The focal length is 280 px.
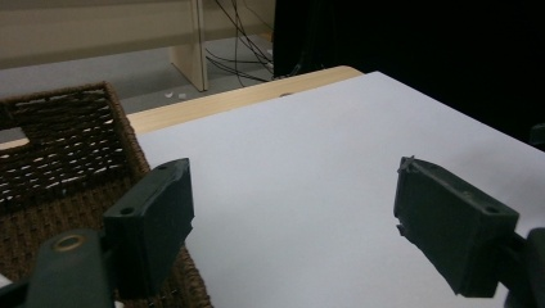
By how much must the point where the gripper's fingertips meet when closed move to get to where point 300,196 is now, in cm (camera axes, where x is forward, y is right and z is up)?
(23.3, 2.5, -4.5)

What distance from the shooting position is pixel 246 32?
5.632 ft

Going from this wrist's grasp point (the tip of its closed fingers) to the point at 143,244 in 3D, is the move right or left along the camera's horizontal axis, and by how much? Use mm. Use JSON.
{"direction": "left", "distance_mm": 41}

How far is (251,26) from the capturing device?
1693 mm

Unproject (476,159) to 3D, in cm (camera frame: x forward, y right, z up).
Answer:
(43.4, 32.0, -0.8)

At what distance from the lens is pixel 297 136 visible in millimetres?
445

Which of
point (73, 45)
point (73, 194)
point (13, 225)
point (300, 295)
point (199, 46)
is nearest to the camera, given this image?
point (300, 295)

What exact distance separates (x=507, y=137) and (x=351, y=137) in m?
0.290

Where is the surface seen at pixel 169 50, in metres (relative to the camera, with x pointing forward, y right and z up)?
(2.288, -0.851, 0.856)

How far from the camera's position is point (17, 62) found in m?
1.296

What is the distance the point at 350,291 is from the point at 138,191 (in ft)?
0.803

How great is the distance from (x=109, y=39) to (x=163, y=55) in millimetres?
985

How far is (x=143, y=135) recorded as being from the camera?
0.418 m

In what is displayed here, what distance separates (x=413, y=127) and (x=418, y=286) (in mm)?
305

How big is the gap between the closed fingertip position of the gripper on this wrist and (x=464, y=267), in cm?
6.2

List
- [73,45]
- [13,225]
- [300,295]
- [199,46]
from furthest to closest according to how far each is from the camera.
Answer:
[199,46] > [73,45] > [13,225] > [300,295]

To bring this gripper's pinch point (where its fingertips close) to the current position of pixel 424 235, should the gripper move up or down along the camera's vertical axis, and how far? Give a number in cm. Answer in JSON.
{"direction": "down", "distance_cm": 1.8}

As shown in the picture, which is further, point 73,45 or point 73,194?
point 73,45

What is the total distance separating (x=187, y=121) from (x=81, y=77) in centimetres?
201.8

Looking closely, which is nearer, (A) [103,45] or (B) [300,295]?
(B) [300,295]

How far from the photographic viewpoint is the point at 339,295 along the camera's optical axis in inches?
10.09

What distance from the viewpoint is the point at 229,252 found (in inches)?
11.09

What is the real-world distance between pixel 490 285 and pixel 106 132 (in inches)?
13.85

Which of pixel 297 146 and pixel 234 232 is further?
pixel 297 146

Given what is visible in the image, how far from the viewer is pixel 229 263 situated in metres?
0.272

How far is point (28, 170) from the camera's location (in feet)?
0.964

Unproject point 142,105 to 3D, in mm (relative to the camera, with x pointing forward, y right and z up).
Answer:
(1780, -834, 312)
